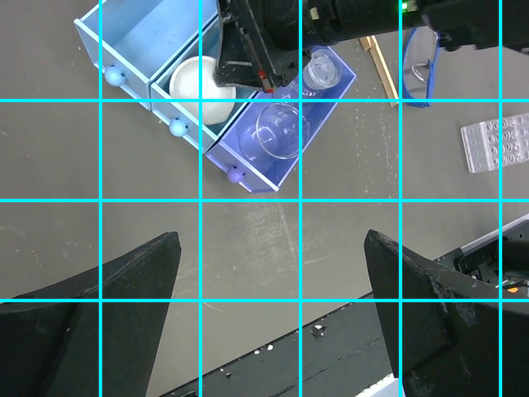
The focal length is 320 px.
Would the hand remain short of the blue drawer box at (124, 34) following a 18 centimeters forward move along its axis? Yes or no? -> Yes.
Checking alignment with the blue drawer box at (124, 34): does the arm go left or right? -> Left.
